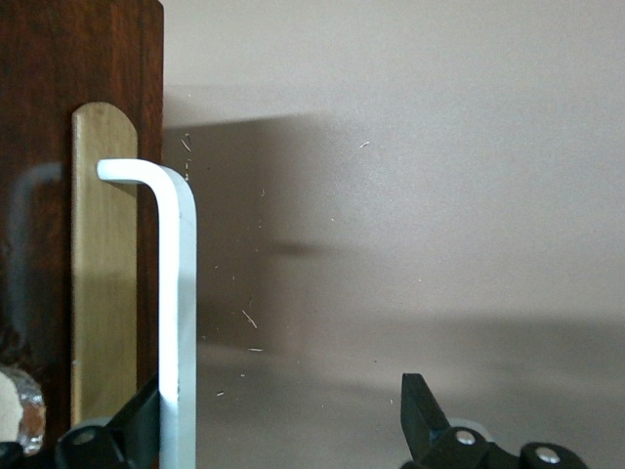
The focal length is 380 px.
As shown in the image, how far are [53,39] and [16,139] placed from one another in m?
0.038

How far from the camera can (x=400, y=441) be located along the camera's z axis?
253 mm

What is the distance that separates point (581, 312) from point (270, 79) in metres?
0.253

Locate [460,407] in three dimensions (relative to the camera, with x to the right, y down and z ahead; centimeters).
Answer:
(9.3, 10.9, 24.2)

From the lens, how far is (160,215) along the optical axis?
12.7 cm

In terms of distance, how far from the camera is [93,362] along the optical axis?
0.444ft

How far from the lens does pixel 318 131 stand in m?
0.264

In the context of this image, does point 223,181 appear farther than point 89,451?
Yes

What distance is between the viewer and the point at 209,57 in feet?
0.940

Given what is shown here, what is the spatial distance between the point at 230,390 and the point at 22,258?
203 mm

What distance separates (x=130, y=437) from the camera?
0.113 m

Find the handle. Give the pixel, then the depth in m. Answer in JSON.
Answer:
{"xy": [178, 292], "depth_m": 0.126}

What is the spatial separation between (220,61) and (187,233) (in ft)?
0.676

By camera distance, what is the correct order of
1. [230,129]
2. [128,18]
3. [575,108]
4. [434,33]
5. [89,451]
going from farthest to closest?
[230,129] > [434,33] > [575,108] > [128,18] > [89,451]

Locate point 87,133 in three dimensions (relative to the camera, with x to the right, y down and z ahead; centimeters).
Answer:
(-8.1, -3.7, 13.4)

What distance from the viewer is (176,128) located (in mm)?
296

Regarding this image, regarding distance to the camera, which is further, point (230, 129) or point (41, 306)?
point (230, 129)

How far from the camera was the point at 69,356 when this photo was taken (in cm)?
13.1
